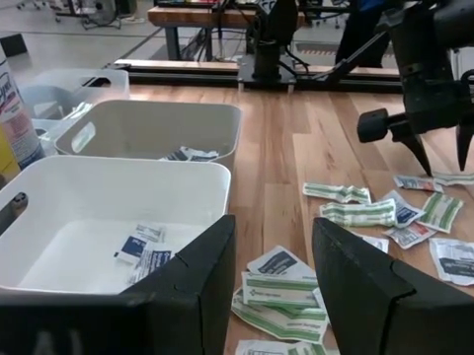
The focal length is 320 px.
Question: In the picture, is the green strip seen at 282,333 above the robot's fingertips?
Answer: No.

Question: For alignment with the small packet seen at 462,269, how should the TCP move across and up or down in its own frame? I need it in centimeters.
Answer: 19.5 cm to the right, 13.1 cm down.

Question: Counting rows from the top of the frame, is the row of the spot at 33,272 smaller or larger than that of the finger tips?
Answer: Larger.

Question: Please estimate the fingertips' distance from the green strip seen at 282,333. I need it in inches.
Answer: Around 6.8 in.

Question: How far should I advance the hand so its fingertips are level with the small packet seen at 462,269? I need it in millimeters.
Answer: Around 163 mm.

